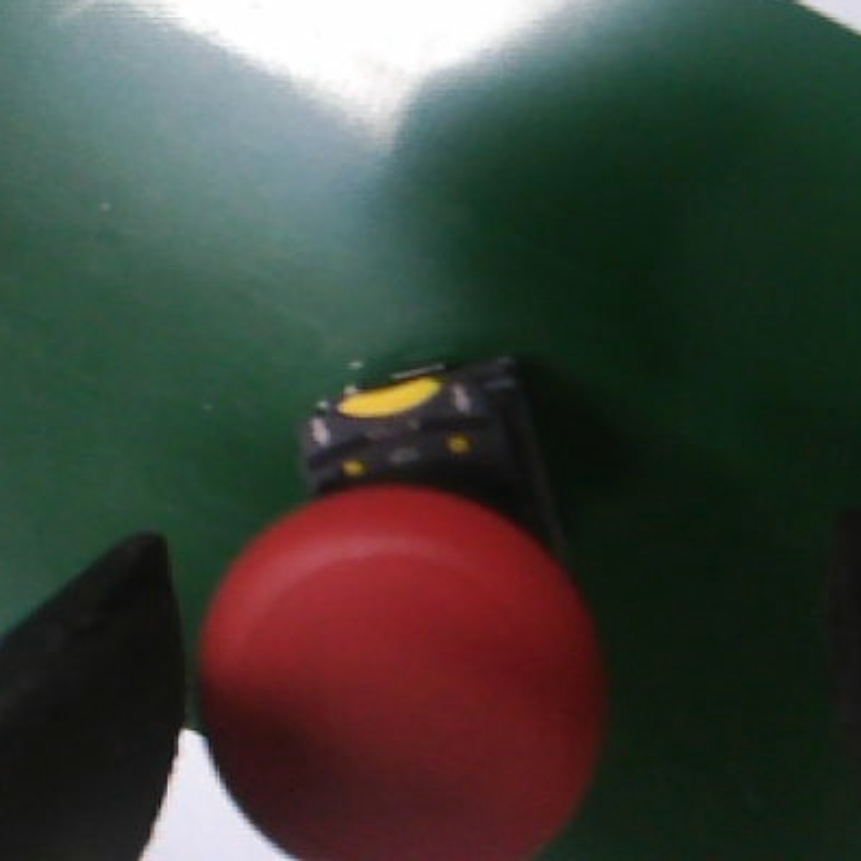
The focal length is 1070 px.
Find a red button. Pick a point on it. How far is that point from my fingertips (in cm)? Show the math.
Where the fingertips would meet: at (518, 607), depth ≈ 11.7 cm
Red button: at (403, 670), depth ≈ 9.7 cm
Forward = object depth - fingertip depth = 9.7 - 11.7 = -2.0 cm
Right of the fingertips ≈ -1.1 cm
Down from the fingertips ≈ 0.0 cm
Distance = √(forward² + right² + down²) = √((-2.0)² + (-1.1)² + 0.0²) = 2.3 cm
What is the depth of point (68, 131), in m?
0.160
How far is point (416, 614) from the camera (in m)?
0.097
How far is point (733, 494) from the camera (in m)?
0.165
